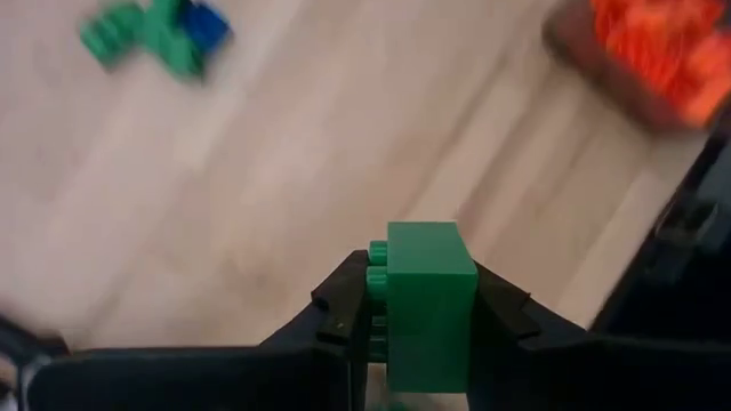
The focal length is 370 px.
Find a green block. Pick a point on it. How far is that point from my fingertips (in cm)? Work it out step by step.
Where the fingertips would meet: at (402, 273), depth: about 11.0 cm
Green block: at (430, 266), depth: about 8.0 cm
Ahead = object depth - fingertip depth = 8.0 - 11.0 = -3.0 cm
Right of the fingertips: about 0.3 cm
Down from the fingertips: about -0.7 cm
Straight-line distance = sqrt(ahead^2 + right^2 + down^2) = sqrt((-3.0)^2 + 0.3^2 + (-0.7)^2) = 3.1 cm
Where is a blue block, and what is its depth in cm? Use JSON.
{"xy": [203, 24], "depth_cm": 31.9}
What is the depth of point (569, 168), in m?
0.374
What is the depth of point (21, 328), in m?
0.342
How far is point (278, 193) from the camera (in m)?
0.352
